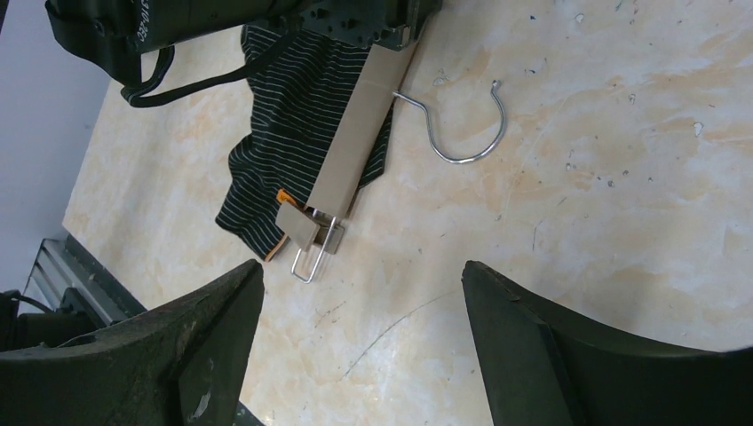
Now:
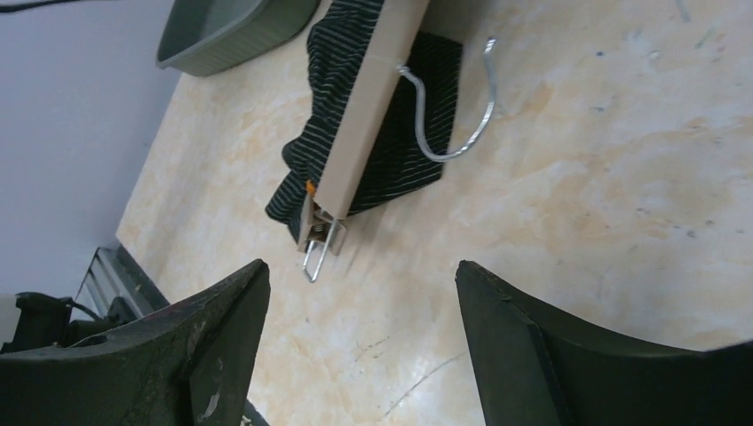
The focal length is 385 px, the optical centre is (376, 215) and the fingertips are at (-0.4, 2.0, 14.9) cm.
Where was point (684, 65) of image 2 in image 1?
[605, 26]
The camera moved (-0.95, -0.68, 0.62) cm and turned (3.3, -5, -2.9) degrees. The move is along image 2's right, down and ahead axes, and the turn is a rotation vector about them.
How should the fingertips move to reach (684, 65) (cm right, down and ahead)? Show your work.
Match in image 1: (605, 26)
Lens distortion: small
Without the rotation = (605, 26) rotated by (-3.3, 5, 2.9) degrees = (655, 56)
Shift in x = 655 - 684 = -29 px
Pixels from centre = 655 - 376 = 279 px
Depth = (focal length * move right - pixels from centre * move ahead) / shift = (385 * (-0.95) - 279 * 0.62) / (-29) = (-365.75 - 172.98) / (-29) = -538.73 / (-29) = 18.6 cm
Right of the camera ≈ 15.1 cm
Down from the camera ≈ -7.4 cm
Offset = (right, down, depth) - fingertips = (15.1, -7.4, 18.6) - (-0.4, 2.0, 14.9) = (15.5, -9.4, 3.7) cm
Between the fingers? no
